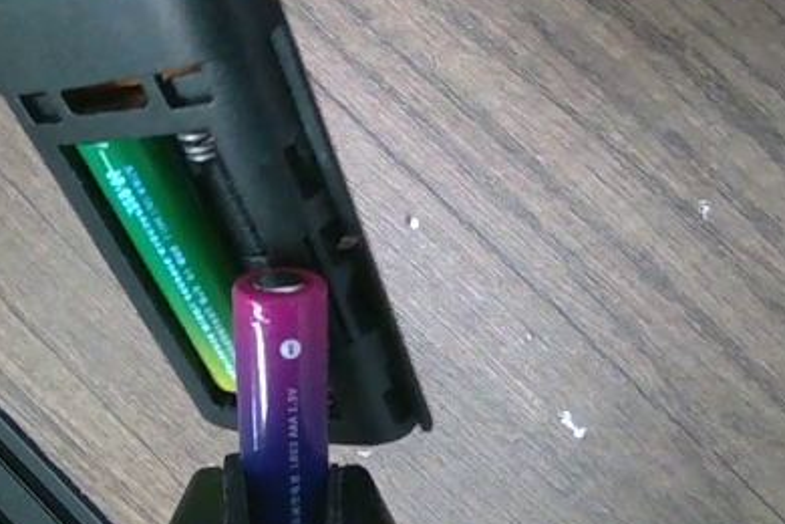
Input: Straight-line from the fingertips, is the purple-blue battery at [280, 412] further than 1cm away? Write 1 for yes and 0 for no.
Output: 1
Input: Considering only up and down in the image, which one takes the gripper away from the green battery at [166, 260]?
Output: down
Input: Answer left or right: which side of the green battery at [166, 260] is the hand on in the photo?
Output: right
